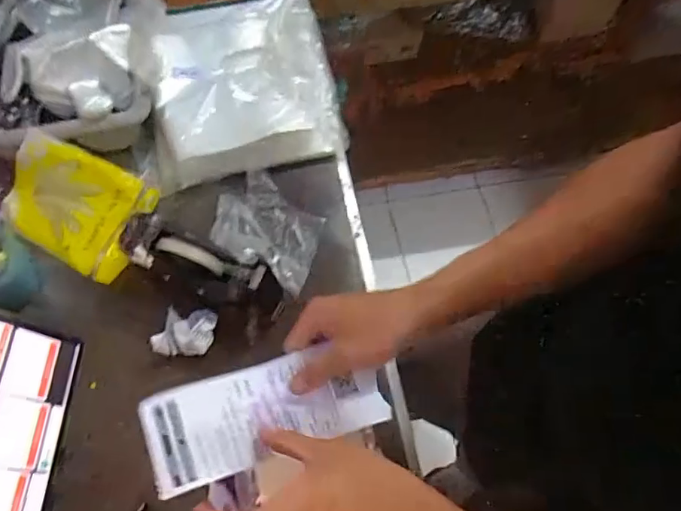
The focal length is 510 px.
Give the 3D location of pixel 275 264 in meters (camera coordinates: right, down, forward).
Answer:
(-0.088, 0.012, 0.677)

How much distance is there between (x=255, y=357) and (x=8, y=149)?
1.490 ft

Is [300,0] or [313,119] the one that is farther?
[300,0]

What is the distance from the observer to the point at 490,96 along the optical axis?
1725 mm

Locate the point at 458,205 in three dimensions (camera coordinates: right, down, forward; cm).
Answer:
(37.0, -15.9, 170.9)

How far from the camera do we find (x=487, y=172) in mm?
1633

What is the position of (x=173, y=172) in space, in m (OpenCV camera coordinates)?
(-0.259, -0.127, 0.769)

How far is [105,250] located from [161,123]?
0.694 feet

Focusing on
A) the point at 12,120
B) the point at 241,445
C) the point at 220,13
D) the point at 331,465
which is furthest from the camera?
the point at 220,13

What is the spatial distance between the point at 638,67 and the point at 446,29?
554 millimetres

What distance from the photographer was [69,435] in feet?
1.91

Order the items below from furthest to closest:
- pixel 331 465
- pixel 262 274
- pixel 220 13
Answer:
1. pixel 220 13
2. pixel 262 274
3. pixel 331 465

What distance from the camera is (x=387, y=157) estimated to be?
1.86 meters

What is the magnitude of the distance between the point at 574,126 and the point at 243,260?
1505mm

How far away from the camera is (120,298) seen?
0.66 m

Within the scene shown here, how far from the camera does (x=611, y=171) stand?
419 millimetres

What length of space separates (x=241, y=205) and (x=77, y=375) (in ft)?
1.04

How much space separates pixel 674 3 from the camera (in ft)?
4.78

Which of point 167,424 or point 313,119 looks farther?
point 313,119

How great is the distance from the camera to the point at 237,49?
0.80m

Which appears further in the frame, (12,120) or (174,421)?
(12,120)

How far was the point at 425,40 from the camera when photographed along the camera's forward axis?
5.280ft

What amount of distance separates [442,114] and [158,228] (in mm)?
1365
